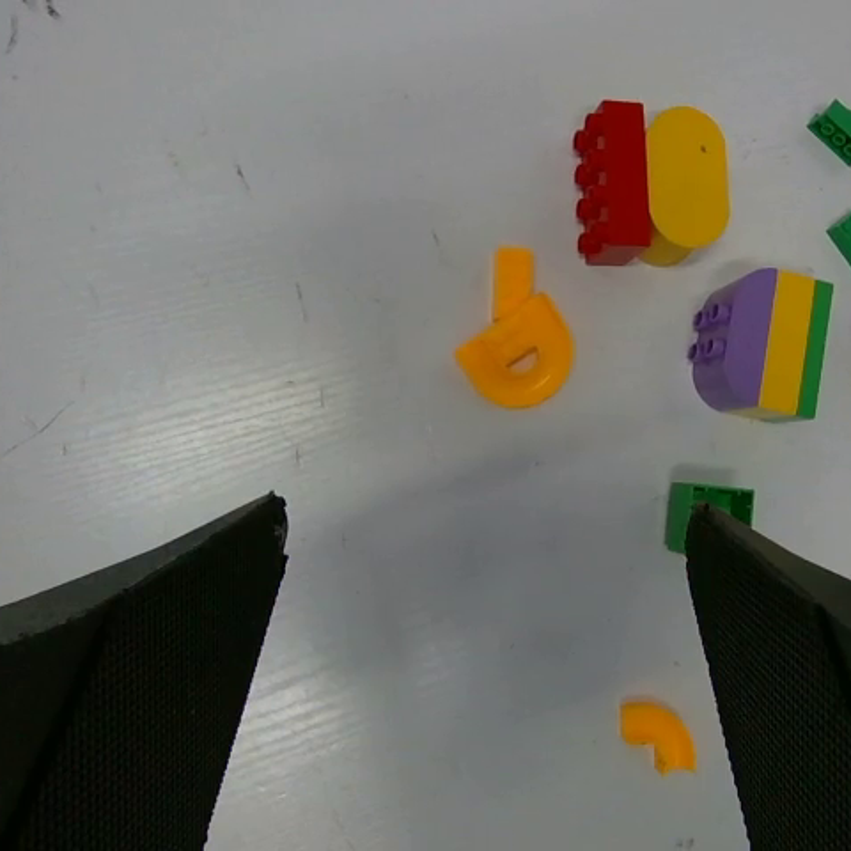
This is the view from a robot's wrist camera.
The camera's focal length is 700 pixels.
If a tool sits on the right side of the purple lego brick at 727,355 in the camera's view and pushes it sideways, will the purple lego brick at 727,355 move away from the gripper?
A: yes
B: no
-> B
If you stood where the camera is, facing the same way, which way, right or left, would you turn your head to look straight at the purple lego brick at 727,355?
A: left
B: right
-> B
